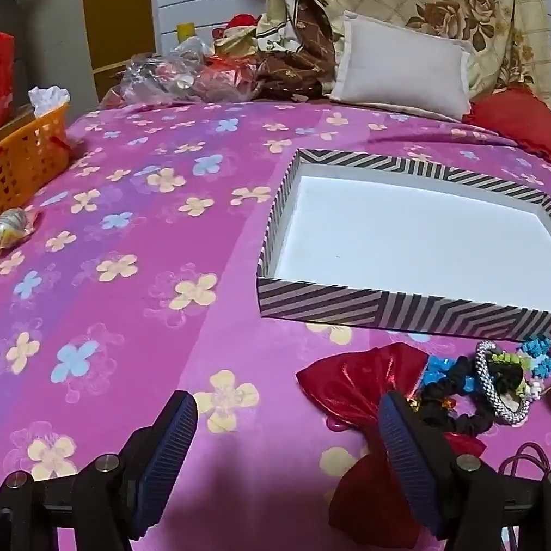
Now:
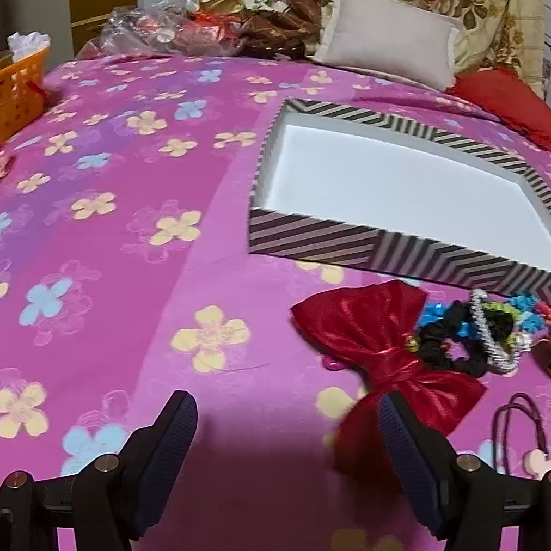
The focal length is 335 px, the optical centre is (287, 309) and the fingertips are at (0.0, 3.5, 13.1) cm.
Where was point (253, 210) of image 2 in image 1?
[260, 279]
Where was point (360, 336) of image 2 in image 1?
[360, 401]
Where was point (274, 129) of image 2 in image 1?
[287, 184]
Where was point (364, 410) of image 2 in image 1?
[365, 466]
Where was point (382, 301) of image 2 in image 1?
[383, 365]
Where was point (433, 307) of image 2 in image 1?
[440, 363]
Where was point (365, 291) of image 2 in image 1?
[367, 355]
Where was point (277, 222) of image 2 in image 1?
[284, 289]
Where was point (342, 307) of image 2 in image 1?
[343, 373]
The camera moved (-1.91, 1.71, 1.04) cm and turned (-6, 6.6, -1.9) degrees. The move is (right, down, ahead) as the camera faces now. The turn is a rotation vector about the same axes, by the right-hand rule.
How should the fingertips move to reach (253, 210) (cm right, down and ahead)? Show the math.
Match in image 1: (260, 279)
Lens distortion: small
Without the rotation = (260, 279) rotated by (6, -6.6, 1.9) degrees = (222, 241)
Shift in x = 222 − 253 = -31 px
Pixels from centre = 222 − 287 = -65 px
Depth = (focal length × move right − pixels from centre × move ahead) / shift = (335 × (-1.91) − (-65) × 1.04) / (-31) = (-639.85 − (-67.6)) / (-31) = -572.25 / (-31) = 18.5 cm
Right of the camera ≈ -1.9 cm
Down from the camera ≈ -5.7 cm
From the fingertips = (right, down, depth) − fingertips = (-1.9, -5.7, 18.5) − (0.0, 3.5, 13.1) = (-1.9, -9.2, 5.4) cm
If I closed now, would that point be between the fingertips? no
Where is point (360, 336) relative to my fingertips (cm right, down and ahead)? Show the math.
Match in image 1: (360, 401)
Lens distortion: small
Without the rotation = (360, 401) rotated by (6, -6.6, 1.9) degrees = (317, 365)
Shift in x = 317 − 360 = -43 px
Pixels from centre = 317 − 287 = 30 px
Depth = (focal length × move right − pixels from centre × move ahead) / shift = (335 × (-1.91) − 30 × 1.04) / (-43) = (-639.85 − 31.2) / (-43) = -671.05 / (-43) = 15.6 cm
Right of the camera = (x − centre x) × depth / focal length = (360 − 287) × 15.6 / 335 = 3.4 cm
Down from the camera = (y − centre y) × depth / focal length = (336 − 309) × 15.6 / 335 = 1.3 cm
From the fingertips = (right, down, depth) − fingertips = (3.4, 1.3, 15.6) − (0.0, 3.5, 13.1) = (3.4, -2.2, 2.5) cm
If I closed now, would that point be between the fingertips? no
